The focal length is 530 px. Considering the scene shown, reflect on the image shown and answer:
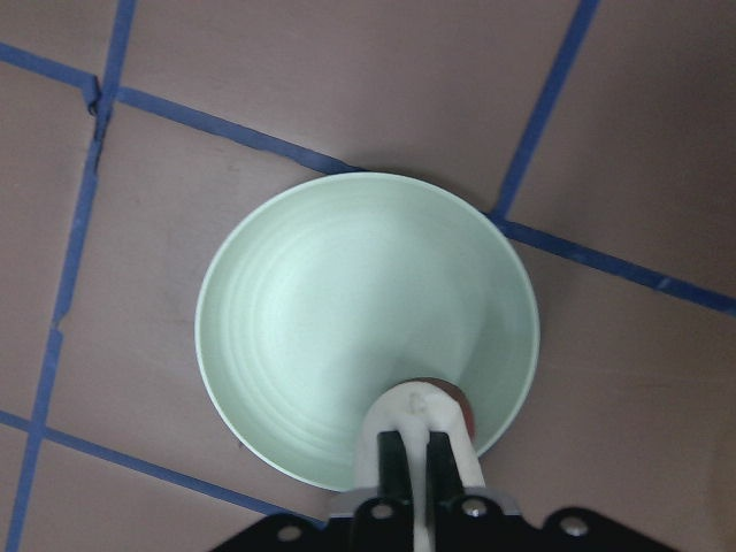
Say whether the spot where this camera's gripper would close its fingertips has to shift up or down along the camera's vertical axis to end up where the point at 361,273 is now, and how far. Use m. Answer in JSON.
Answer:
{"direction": "up", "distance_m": 0.061}

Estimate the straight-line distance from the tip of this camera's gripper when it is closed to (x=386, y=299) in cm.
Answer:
17.3

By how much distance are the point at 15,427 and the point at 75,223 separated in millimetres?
159

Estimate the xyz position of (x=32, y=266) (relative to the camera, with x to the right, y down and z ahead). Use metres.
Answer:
(-0.218, -0.008, 0.343)

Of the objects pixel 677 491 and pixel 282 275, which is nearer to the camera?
pixel 282 275

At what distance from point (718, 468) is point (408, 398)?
27.6 cm

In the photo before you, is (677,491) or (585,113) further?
(677,491)

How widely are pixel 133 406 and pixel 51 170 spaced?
0.162 meters

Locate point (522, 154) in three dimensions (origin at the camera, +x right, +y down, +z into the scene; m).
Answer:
(0.086, -0.070, 0.304)

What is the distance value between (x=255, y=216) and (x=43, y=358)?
0.191 meters

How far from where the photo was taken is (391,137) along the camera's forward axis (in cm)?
30.7

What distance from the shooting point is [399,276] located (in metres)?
0.323

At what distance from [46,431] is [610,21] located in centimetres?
44.1

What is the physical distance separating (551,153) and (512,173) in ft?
0.078

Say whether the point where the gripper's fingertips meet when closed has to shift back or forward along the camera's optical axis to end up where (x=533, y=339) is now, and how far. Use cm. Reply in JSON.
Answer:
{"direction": "forward", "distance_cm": 14.4}

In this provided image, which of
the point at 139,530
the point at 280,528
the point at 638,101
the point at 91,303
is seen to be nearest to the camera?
the point at 280,528

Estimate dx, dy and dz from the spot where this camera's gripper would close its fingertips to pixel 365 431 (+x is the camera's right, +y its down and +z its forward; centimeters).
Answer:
(-1.5, -0.3, 2.8)

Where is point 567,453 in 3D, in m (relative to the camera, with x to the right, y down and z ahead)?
(0.128, 0.115, 0.349)

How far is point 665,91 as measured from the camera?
0.952 feet

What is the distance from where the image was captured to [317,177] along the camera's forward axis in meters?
0.316

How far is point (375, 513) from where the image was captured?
113 mm

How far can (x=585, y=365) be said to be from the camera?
333 mm

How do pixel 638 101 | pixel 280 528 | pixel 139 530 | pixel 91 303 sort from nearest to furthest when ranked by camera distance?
pixel 280 528, pixel 638 101, pixel 91 303, pixel 139 530

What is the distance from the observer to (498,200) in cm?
31.2

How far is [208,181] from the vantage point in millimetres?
321

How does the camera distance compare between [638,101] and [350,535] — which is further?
[638,101]

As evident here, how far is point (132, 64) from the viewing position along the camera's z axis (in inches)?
12.09
